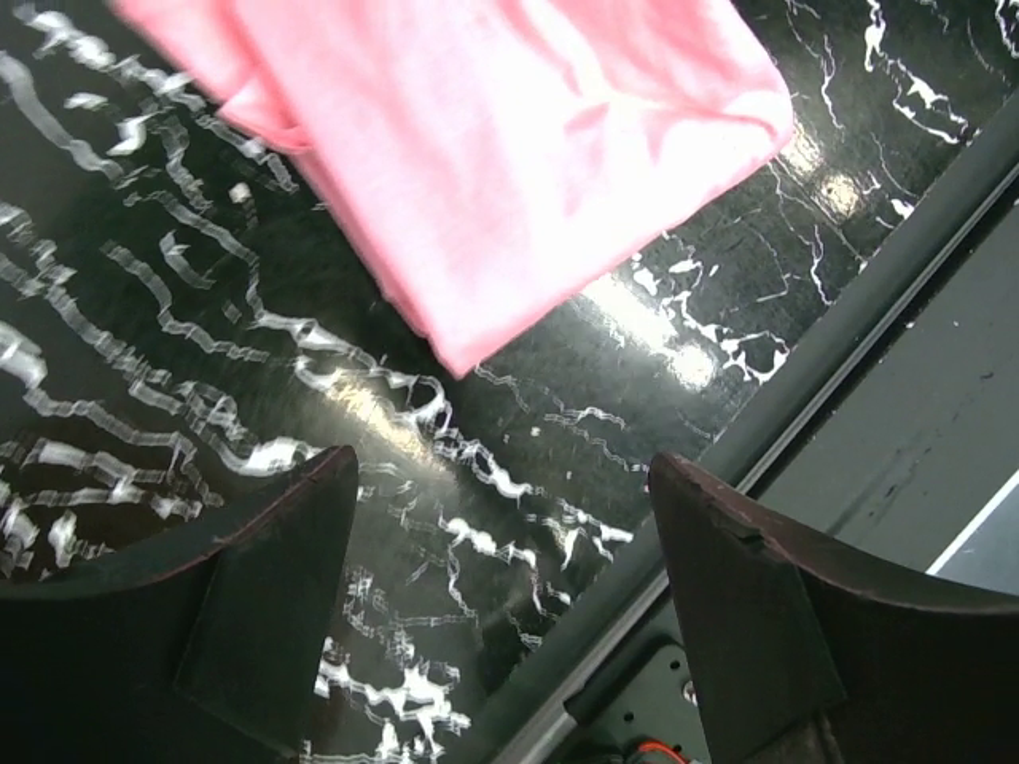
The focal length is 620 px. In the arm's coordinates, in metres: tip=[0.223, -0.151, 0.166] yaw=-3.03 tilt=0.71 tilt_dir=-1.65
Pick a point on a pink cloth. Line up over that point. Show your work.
Pink cloth: pixel (497, 147)
Going straight down, the gripper lands at: (461, 382)
Gap right in the picture: about 0.013 m
Gap up in the picture: about 0.096 m
Picture right, in the arm's axes = (cos(yaw), sin(yaw)) = (cos(-3.03), sin(-3.03)) = (-0.994, -0.111)
Picture up, in the arm's axes = (-sin(yaw), cos(yaw)) = (0.111, -0.994)
Move = gap right * picture right + gap up * picture up = 0.013 * (-0.994, -0.111) + 0.096 * (0.111, -0.994) = (-0.002, -0.097) m
New position = tip + move = (0.223, -0.151) + (-0.002, -0.097) = (0.221, -0.248) m
Length of the move = sqrt((-0.002)^2 + (-0.097)^2) = 0.097 m
Already lined up (within 0.02 m)? 0.097 >= 0.02, so no
